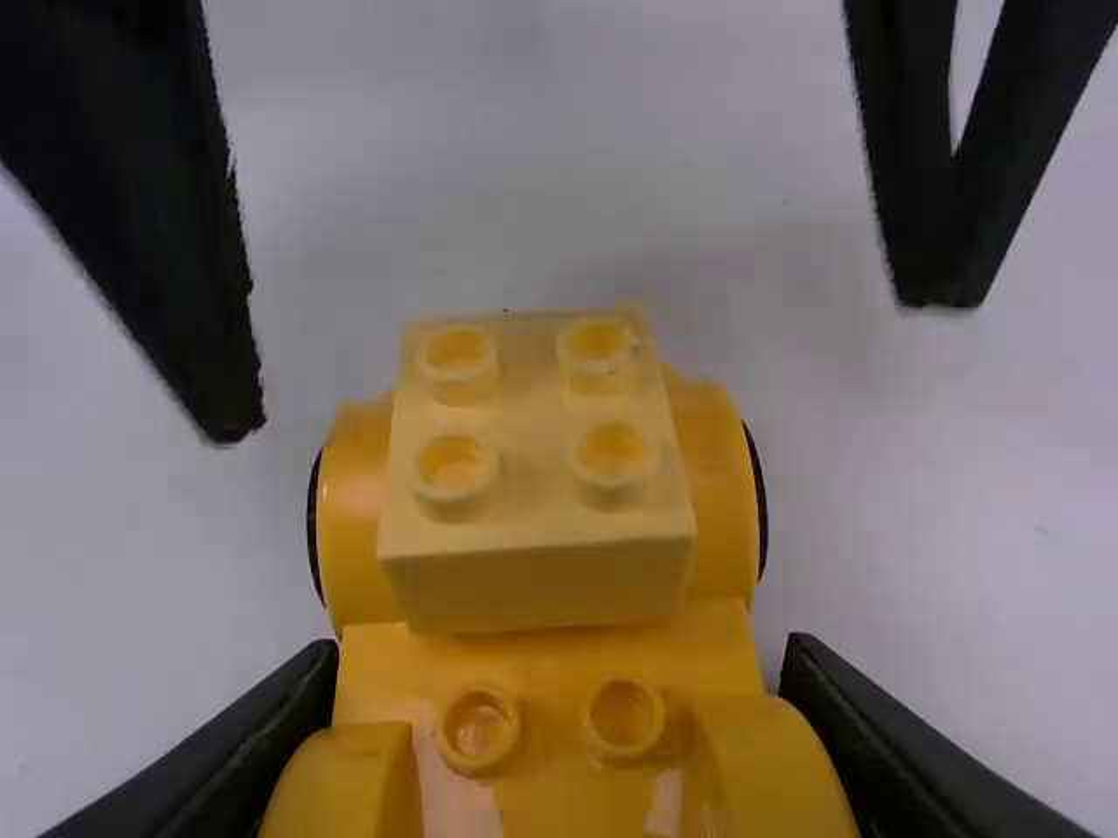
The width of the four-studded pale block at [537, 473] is 3 centimetres.
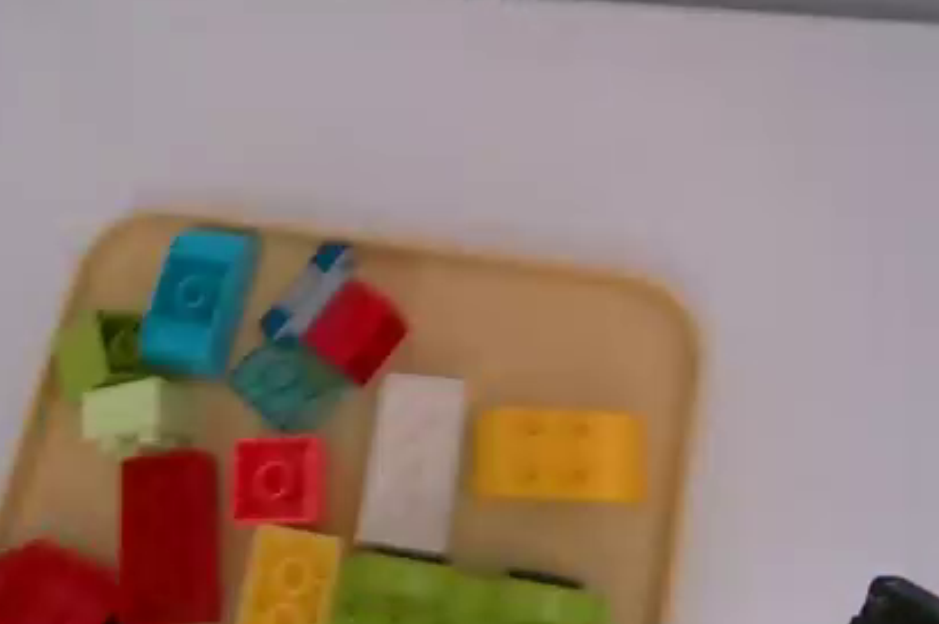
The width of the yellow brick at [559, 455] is 3 centimetres.
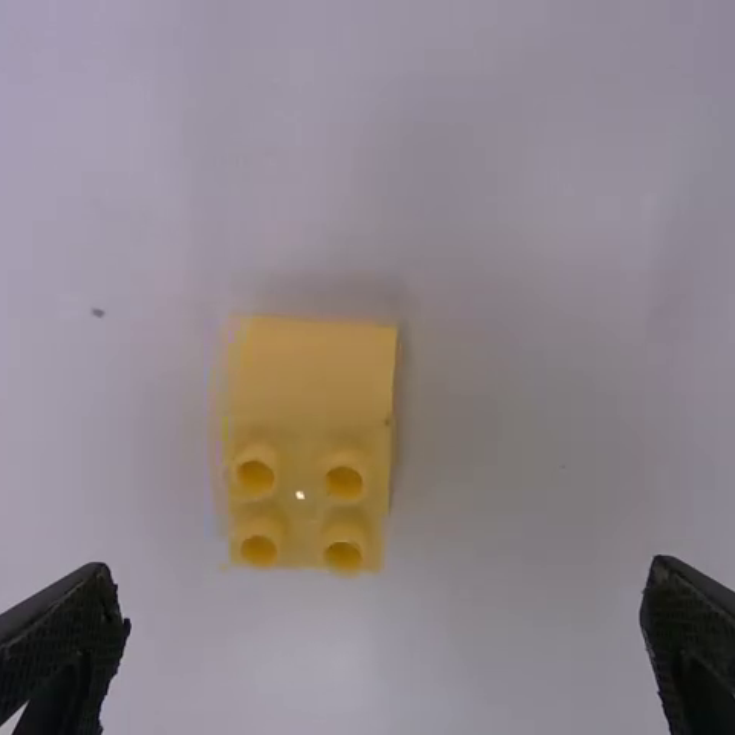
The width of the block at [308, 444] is 3 centimetres.
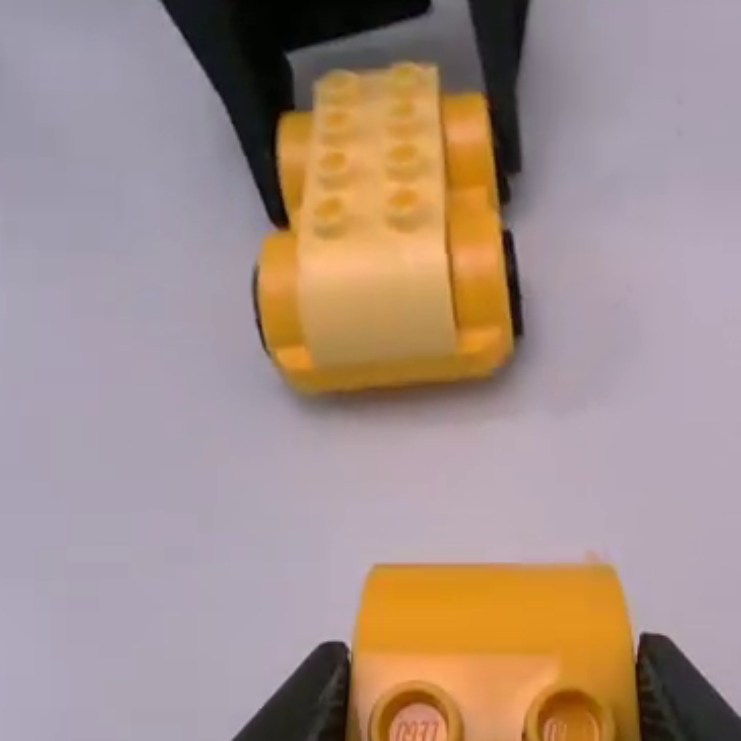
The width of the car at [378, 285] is 5 centimetres.
